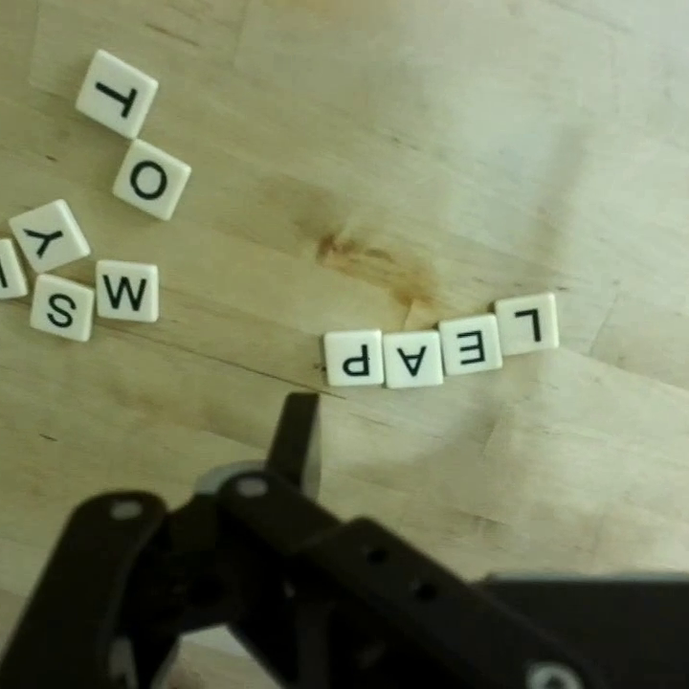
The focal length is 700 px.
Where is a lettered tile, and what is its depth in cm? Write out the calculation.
Location: (153, 175)
Edge pixels: (121, 166), (181, 193)
Size in the image = sqrt((181 - 121)^2 + (193 - 166)^2) = 66 px
Physical size: about 1.9 cm
Distance from the camera = focal length * physical size / size in the image = 700 * 1.9 / 66 = 20.2 cm
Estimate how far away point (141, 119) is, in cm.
20.7
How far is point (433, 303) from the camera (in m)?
0.228
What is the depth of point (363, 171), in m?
0.213
